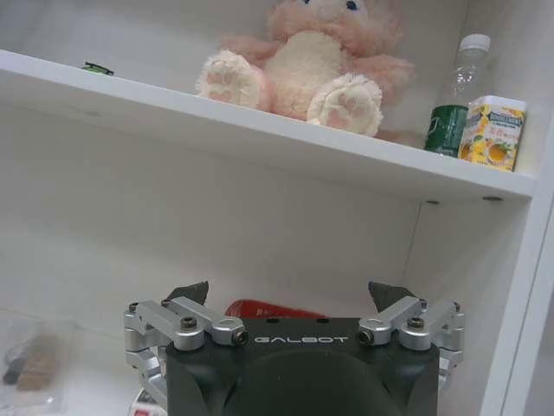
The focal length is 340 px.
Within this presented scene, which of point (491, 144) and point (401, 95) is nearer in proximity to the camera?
point (491, 144)

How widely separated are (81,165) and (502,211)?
1.923ft

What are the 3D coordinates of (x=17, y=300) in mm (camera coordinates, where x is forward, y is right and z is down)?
(550, -417, 146)

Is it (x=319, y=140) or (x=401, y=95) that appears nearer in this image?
(x=319, y=140)

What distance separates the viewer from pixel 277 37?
18.54 inches

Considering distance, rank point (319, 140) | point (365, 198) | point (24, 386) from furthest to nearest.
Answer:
point (365, 198) > point (24, 386) > point (319, 140)

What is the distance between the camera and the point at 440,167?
0.305m

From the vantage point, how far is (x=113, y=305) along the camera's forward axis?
1.796 feet

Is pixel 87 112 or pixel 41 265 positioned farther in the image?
pixel 41 265

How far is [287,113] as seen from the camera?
401 millimetres

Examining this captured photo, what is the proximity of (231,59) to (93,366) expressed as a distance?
425 mm

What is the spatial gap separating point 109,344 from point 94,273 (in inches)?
4.51

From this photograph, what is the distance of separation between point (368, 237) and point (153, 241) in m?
0.345

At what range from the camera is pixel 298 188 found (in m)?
0.542

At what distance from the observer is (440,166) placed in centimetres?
30.6

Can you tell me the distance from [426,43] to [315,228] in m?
0.346

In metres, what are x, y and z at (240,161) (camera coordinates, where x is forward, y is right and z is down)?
(0.541, -0.052, -0.078)

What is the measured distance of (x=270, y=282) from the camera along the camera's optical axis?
1.788ft

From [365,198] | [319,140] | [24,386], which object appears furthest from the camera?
[365,198]

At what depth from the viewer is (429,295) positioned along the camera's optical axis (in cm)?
45.0

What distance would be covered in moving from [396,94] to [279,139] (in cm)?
19.5

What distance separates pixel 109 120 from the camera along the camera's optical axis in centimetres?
44.7

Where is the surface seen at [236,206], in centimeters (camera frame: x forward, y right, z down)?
(54.4, -5.8, -0.7)
